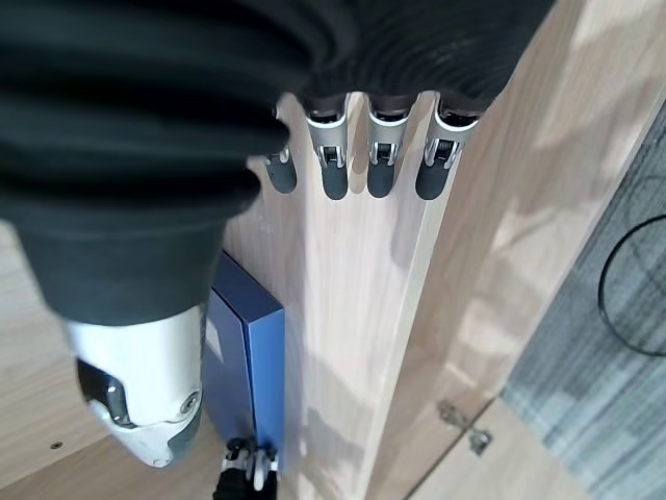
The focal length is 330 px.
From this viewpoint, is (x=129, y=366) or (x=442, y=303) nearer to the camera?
(x=129, y=366)

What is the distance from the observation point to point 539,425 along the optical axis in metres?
0.64

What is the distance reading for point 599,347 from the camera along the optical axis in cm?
53.1

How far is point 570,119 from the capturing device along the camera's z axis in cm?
41.9

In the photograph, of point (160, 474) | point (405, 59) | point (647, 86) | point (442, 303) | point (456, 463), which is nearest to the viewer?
point (405, 59)

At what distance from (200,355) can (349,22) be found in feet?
0.25

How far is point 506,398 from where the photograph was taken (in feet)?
2.18

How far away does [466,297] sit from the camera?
0.61 metres

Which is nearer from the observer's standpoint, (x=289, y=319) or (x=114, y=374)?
(x=114, y=374)

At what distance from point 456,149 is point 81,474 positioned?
1.985ft

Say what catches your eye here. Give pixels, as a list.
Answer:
- folder [255,355]
- metal hinge [463,429]
- wooden side panel [354,314]

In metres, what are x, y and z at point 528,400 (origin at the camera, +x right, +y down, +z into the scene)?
(0.421, 0.269, 0.655)

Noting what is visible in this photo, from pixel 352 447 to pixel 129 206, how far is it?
1.004 feet

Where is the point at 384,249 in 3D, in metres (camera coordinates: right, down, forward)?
(0.038, -0.009, 0.184)

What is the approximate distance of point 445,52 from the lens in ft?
0.21

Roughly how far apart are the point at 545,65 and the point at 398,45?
1.658ft

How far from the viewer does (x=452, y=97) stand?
8.7 cm

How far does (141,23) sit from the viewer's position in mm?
39
